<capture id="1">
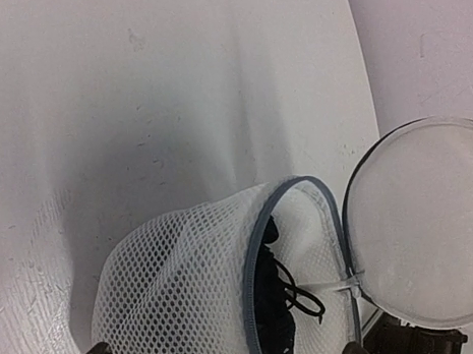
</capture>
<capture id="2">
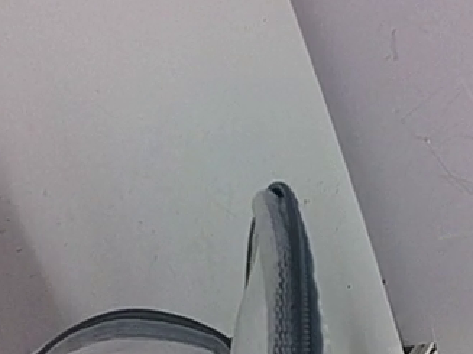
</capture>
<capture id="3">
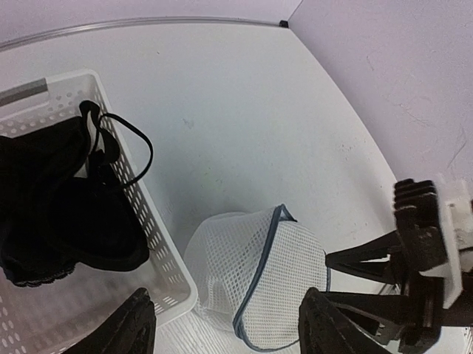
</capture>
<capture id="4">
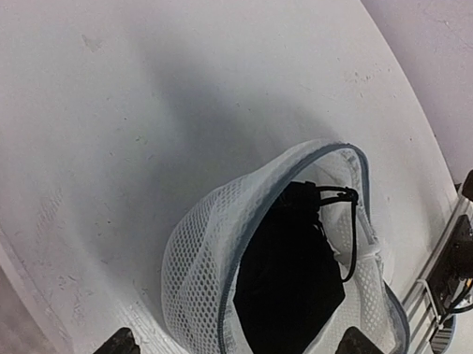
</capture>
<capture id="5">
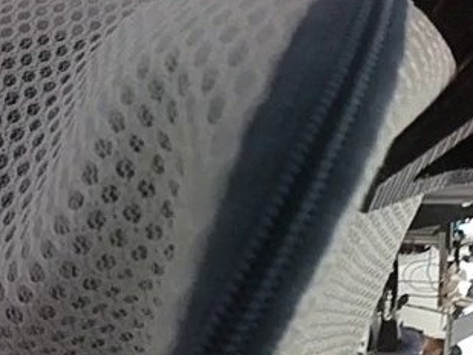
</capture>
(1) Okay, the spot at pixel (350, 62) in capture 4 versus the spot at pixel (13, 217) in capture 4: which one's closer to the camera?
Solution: The spot at pixel (13, 217) in capture 4 is nearer the lens.
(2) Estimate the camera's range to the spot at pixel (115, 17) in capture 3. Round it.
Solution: The spot at pixel (115, 17) in capture 3 sits about 17 in away.
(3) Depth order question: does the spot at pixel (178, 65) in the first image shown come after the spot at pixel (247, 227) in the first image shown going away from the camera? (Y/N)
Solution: Y
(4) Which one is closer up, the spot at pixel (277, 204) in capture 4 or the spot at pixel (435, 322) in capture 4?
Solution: The spot at pixel (277, 204) in capture 4.
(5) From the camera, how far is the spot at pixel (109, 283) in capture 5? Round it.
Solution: It's about 3 in away.
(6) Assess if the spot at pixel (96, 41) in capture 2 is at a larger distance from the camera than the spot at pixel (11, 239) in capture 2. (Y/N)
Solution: Y
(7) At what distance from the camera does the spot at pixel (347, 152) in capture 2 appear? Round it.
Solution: Around 28 in.
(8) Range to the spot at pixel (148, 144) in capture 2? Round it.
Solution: About 16 in.
